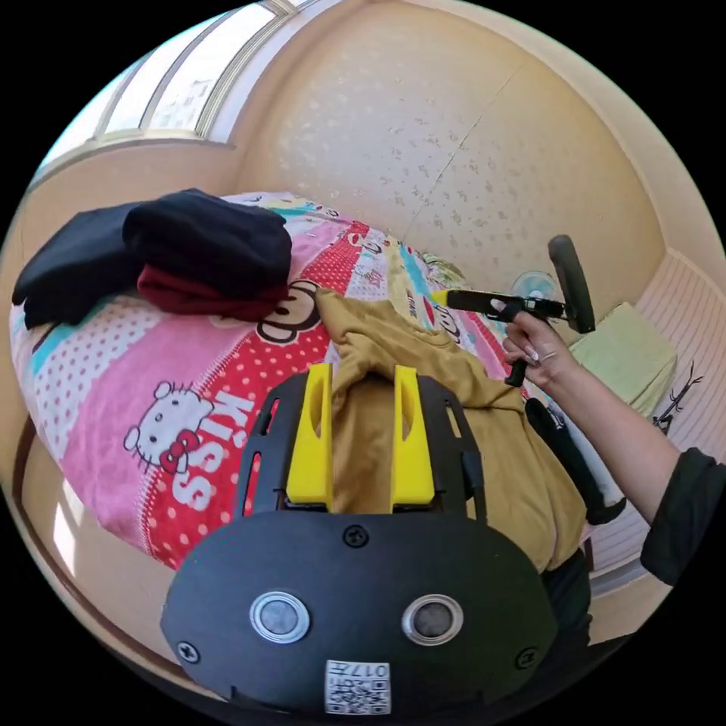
- Quick one: depth of the point at [507, 458] (millimetres)? Roughly is fine.
- Around 349mm.
- Camera distance of the point at [254, 237] (millimetres)? Roughly is fine.
- It's 281mm away.
- What depth does the camera see the point at [432, 273] at (millimetres)? Roughly is fine.
- 1237mm or so.
- What's the camera depth reading for the point at [420, 259] (millimetres)? Roughly is fine.
- It's about 1357mm away.
- Depth of the point at [508, 224] from the viewer (millimetres)? Roughly is fine.
- About 1216mm from the camera.
- how much behind the point at [437, 496] is the point at [278, 234]
I need it in millimetres. Roughly is fine.
- The point at [278, 234] is 264mm farther back.
